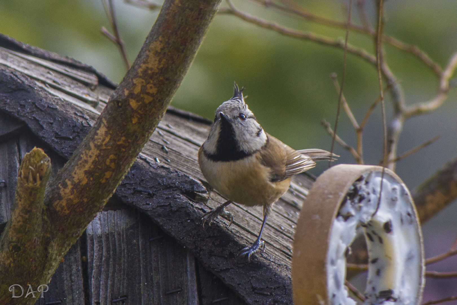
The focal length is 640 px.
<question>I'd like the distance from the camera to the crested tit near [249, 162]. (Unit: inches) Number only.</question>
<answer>14.3</answer>
